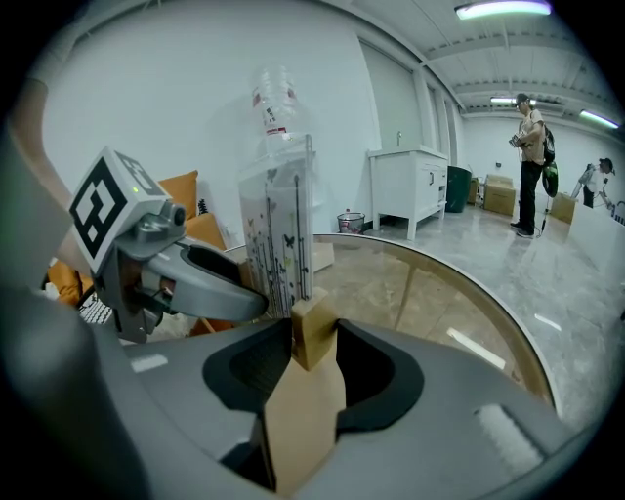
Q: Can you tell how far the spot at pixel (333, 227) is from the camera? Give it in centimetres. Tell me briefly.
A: Its depth is about 126.0 centimetres.
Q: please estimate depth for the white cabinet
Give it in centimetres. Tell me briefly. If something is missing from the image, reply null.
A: It's roughly 96.4 centimetres from the lens.
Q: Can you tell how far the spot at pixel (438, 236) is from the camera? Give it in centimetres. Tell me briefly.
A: Depth: 112.1 centimetres.
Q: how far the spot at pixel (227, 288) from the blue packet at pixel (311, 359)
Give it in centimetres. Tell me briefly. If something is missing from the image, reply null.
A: null
